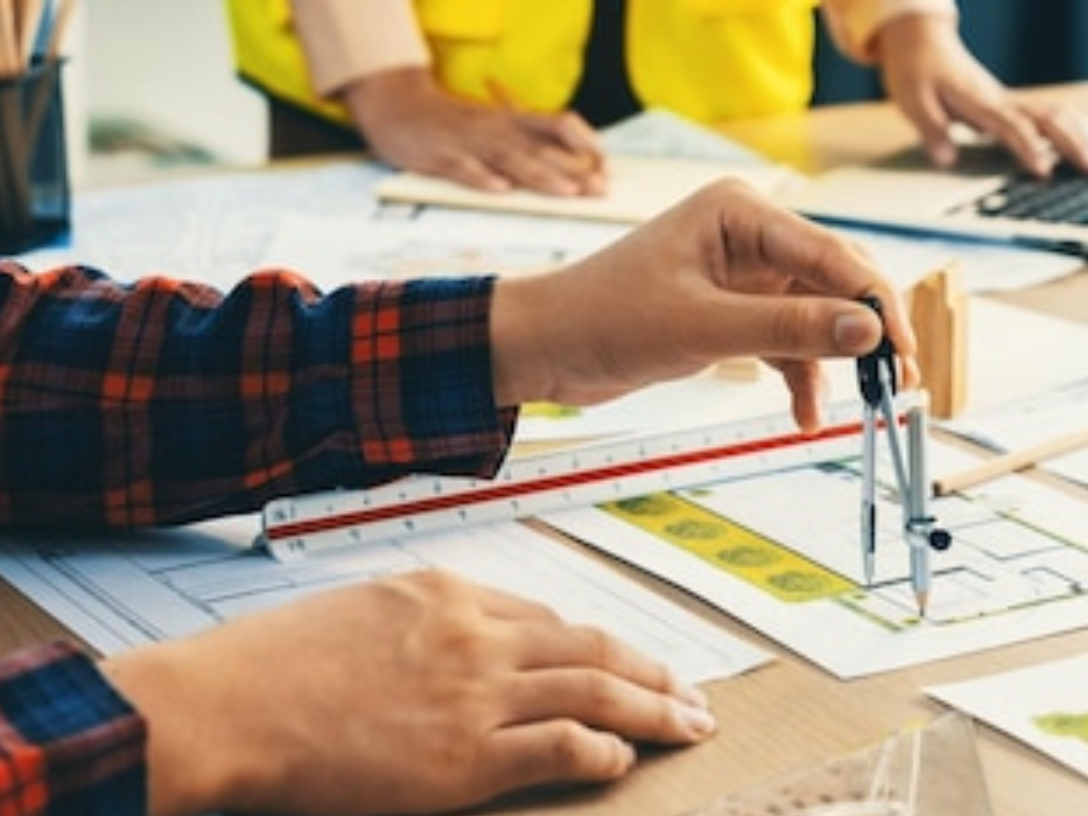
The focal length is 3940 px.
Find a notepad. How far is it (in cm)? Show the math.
Location: (613, 204)
Endpoints: (376, 194), (799, 176)
Span in pixels = sqrt((799 - 376)**2 + (194 - 176)**2) = 423 px
Actual span ~ 22.1 cm
Depth = focal length * actual span / span in pixels = 3940 * 22.1 / 423 = 205.8 cm
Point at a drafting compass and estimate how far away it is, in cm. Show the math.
Location: (900, 464)
Endpoints: (872, 299), (921, 614)
Span in pixels = sqrt((921 - 872)**2 + (614 - 299)**2) = 319 px
Actual span ~ 11.9 cm
Depth = focal length * actual span / span in pixels = 3940 * 11.9 / 319 = 147.0 cm
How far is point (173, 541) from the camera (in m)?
1.530
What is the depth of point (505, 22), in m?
2.244
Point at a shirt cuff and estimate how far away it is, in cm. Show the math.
Location: (428, 379)
Endpoints: (411, 281), (446, 474)
Span in pixels = sqrt((446 - 411)**2 + (474 - 281)**2) = 196 px
Actual span ~ 7.6 cm
Depth = focal length * actual span / span in pixels = 3940 * 7.6 / 196 = 152.8 cm
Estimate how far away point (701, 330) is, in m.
1.491
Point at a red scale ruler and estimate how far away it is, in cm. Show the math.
Location: (554, 481)
Endpoints: (267, 530), (855, 432)
Span in pixels = sqrt((855 - 267)**2 + (530 - 432)**2) = 596 px
Actual span ~ 23.7 cm
Depth = focal length * actual span / span in pixels = 3940 * 23.7 / 596 = 156.7 cm
